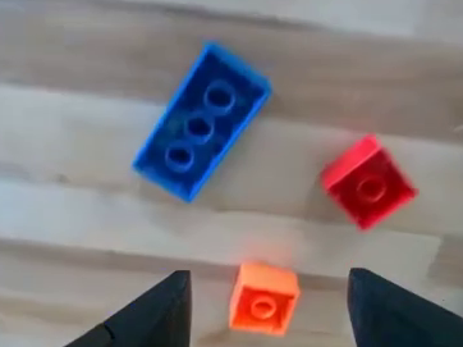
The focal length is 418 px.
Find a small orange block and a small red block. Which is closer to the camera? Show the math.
Small orange block: pixel (265, 297), depth ≈ 22.9 cm
Small red block: pixel (369, 183), depth ≈ 19.5 cm
Depths: 19.5 < 22.9
Closer: small red block
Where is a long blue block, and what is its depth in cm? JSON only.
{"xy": [201, 120], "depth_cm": 18.3}
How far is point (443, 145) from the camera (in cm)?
20.8
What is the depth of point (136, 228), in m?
0.233
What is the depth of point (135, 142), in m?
0.209
